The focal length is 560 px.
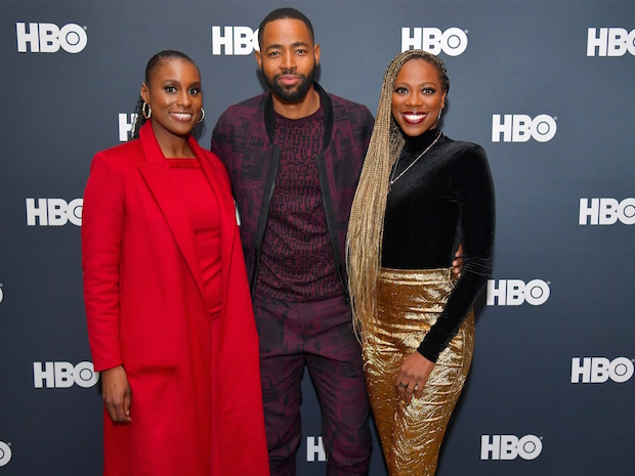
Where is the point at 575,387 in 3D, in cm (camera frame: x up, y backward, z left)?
(-65, -248, -112)

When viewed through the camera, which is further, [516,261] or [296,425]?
[516,261]

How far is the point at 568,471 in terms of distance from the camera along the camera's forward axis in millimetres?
2539

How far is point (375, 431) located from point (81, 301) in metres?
1.38

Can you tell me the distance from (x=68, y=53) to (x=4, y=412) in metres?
1.51

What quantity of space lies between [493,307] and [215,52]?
1565 millimetres

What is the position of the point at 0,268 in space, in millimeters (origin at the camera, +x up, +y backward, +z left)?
(-125, -2259, 1293)

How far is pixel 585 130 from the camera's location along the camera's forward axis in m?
2.33

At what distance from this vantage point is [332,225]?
181cm

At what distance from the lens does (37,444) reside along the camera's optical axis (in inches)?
93.7

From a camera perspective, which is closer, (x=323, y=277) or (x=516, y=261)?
(x=323, y=277)

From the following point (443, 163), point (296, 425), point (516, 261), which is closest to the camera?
point (443, 163)

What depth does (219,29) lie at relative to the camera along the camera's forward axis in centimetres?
219

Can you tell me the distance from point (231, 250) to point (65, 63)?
113 centimetres

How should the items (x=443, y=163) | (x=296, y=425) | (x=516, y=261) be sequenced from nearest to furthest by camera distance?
(x=443, y=163), (x=296, y=425), (x=516, y=261)

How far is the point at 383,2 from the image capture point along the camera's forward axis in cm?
221

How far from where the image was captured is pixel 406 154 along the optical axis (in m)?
1.76

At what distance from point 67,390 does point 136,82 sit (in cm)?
132

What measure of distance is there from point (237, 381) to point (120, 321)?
0.41 metres

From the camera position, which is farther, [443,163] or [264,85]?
[264,85]

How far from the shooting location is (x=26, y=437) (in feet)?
7.77

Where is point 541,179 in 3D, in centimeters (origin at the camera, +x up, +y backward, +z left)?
(24, -235, -92)

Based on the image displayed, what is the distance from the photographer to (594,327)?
245cm
